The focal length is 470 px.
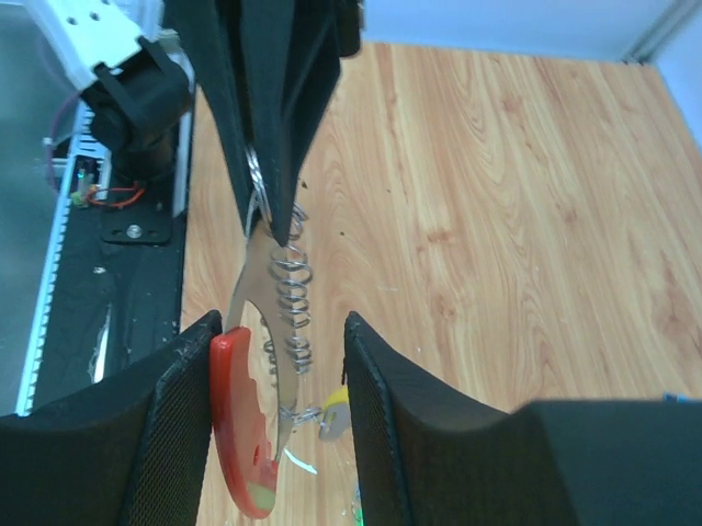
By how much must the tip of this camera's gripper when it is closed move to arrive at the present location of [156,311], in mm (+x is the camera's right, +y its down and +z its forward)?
(-167, 29, 292)

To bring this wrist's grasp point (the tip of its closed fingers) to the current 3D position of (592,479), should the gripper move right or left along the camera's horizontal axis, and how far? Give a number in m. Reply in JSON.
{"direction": "right", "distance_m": 0.037}

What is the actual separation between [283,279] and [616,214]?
601 mm

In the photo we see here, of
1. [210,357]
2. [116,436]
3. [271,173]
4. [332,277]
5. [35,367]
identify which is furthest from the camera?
[332,277]

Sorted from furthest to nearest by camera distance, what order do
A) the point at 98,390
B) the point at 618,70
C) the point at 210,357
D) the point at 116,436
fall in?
1. the point at 618,70
2. the point at 210,357
3. the point at 98,390
4. the point at 116,436

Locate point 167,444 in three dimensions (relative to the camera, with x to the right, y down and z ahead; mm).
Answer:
(-33, 32, 81)

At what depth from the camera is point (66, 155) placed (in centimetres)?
48.9

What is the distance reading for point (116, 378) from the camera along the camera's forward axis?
0.285 ft

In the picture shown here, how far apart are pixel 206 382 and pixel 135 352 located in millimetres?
350

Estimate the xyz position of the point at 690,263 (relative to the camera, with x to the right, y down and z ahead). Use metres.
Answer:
(0.415, 0.000, 0.623)

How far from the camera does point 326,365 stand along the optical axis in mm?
457

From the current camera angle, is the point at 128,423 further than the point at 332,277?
No

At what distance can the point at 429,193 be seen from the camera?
1.907 feet

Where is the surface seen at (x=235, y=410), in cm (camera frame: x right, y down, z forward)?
(-3.1, 4.0, 12.5)

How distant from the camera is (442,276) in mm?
533

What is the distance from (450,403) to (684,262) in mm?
671

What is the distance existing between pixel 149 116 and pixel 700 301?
0.65 metres

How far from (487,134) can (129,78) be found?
0.46 metres

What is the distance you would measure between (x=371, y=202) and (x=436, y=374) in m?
0.21

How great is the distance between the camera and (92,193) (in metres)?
0.47

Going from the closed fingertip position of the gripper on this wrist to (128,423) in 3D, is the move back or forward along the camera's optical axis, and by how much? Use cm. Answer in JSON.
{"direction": "back", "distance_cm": 8.2}

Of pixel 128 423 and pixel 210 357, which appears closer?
pixel 128 423

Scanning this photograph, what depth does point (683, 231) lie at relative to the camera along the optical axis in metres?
0.65

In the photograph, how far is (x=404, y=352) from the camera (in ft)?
1.58

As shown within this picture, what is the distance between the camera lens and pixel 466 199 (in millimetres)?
589

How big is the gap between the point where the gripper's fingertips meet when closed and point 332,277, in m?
0.35

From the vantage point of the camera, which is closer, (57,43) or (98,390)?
(98,390)
